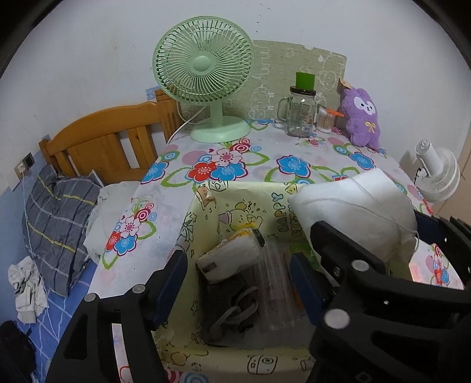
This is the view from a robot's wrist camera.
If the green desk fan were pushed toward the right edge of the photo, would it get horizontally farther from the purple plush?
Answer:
no
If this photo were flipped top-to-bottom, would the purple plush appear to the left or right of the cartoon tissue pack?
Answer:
right
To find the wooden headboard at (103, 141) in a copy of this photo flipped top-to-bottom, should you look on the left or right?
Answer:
left
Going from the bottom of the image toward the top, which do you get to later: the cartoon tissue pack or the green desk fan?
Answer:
the green desk fan
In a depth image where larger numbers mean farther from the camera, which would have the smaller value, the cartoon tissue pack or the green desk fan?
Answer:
the cartoon tissue pack
